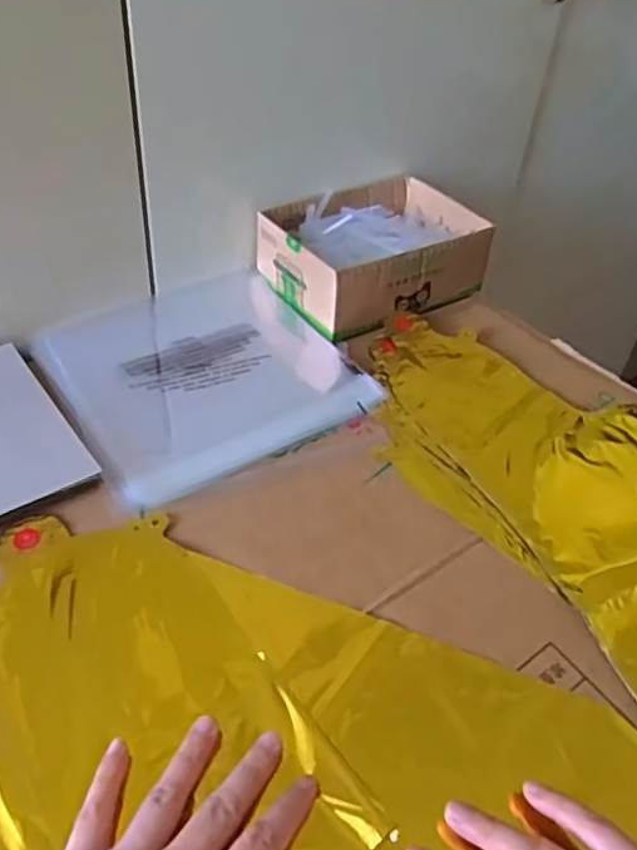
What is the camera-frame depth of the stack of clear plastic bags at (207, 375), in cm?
57.5
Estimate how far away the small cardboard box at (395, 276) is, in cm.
67.0
